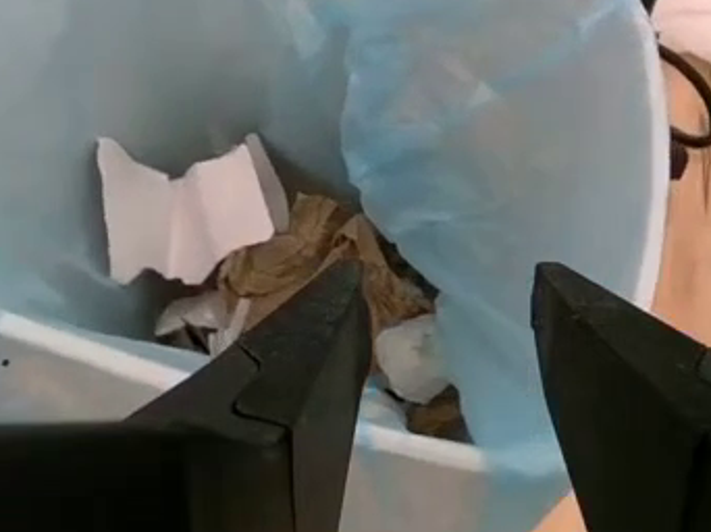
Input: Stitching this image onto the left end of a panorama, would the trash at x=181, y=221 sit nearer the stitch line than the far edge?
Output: no
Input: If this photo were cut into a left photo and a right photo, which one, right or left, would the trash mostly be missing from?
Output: right
